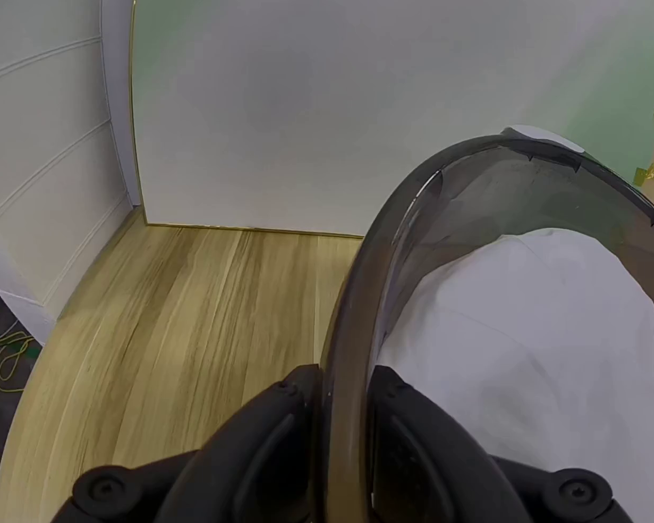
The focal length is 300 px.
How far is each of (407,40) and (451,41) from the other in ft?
0.232

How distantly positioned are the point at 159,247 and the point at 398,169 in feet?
1.422

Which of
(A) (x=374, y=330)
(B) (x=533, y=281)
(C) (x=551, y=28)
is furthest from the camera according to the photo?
(C) (x=551, y=28)

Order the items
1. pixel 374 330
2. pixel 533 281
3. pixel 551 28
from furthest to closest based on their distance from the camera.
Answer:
pixel 551 28
pixel 533 281
pixel 374 330

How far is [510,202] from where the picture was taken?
0.198 meters

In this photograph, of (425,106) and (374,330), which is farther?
(425,106)

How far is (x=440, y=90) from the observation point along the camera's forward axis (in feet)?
1.309

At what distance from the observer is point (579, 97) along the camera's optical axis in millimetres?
378

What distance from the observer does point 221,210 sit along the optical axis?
1.682 ft

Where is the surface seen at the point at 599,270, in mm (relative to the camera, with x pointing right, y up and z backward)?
(242, -12, -196)

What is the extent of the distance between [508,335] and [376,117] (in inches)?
14.86

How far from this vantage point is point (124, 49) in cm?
33.3

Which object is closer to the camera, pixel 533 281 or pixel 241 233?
pixel 533 281

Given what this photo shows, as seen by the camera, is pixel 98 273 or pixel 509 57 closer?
pixel 509 57

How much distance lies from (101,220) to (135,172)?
108 millimetres

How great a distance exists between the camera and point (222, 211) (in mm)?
514

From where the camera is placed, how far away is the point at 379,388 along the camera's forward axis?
8.5cm

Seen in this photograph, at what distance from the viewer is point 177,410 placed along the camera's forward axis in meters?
0.295

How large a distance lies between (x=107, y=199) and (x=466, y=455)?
0.612m

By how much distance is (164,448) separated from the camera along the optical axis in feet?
0.850

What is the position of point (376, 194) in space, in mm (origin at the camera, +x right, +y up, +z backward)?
(85, 115, -506)

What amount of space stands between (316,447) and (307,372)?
2.6 cm

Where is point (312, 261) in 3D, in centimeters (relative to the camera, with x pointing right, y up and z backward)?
(-2.4, 0.0, -49.8)
